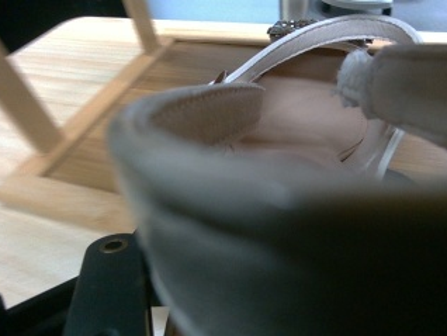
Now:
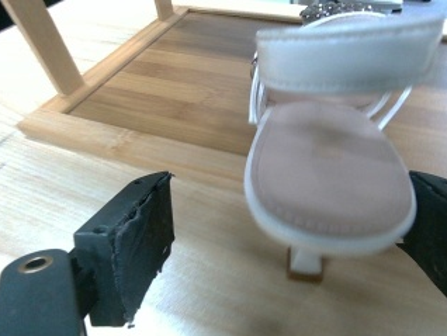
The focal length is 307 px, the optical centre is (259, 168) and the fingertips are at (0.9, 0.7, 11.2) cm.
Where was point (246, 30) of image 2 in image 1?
[237, 59]
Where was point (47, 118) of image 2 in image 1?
[23, 184]
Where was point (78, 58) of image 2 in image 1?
[60, 104]
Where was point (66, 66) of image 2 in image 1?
[41, 122]
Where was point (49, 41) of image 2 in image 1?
[19, 97]
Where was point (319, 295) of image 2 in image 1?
out of view
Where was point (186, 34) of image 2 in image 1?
[174, 68]
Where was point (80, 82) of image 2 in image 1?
[59, 137]
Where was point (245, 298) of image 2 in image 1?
out of view
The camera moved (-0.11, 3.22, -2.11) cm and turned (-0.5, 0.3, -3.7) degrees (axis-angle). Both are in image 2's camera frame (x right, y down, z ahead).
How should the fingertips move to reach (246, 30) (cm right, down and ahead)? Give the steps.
Match in image 1: (237, 59)
Lens distortion: small
With the camera's turn undone = (237, 59) rotated by (0.5, -0.3, 3.7) degrees = (243, 55)
Shift in y = 55 - 30 = 25 px
Pixels from centre = 55 - 168 = -113 px
Depth = (focal length * move down - pixels from centre * move ahead) / shift = (307 * 3.22 - (-113) * (-2.11)) / 25 = (988.54 - 238.43) / 25 = 750.11 / 25 = 30.0 cm
Right of the camera = (x - centre x) * depth / focal length = (246 - 259) * 30.0 / 307 = -1.3 cm
Down from the camera = (y - centre y) * depth / focal length = (30 - 168) * 30.0 / 307 = -13.5 cm
From the fingertips = (right, down, depth) - fingertips = (-1.3, -13.5, 30.0) - (0.9, 0.7, 11.2) = (-2.2, -14.2, 18.8) cm
Would the fingertips close on that exact spot? no
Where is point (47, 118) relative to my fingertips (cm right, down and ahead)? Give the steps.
Match in image 1: (23, 184)
Lens distortion: small
With the camera's turn undone = (23, 184) rotated by (0.5, -0.3, 3.7) degrees = (20, 166)
Shift in y = 166 - 118 = 48 px
Pixels from centre = 166 - 168 = -2 px
Depth = (focal length * move down - pixels from centre * move ahead) / shift = (307 * 3.22 - (-2) * (-2.11)) / 48 = (988.54 - 4.22) / 48 = 984.32 / 48 = 20.5 cm
Right of the camera: about -14.4 cm
Down from the camera: about -3.3 cm
From the fingertips = (right, down, depth) - fingertips = (-14.4, -3.3, 20.5) - (0.9, 0.7, 11.2) = (-15.3, -4.0, 9.3) cm
Would the fingertips close on that exact spot? no
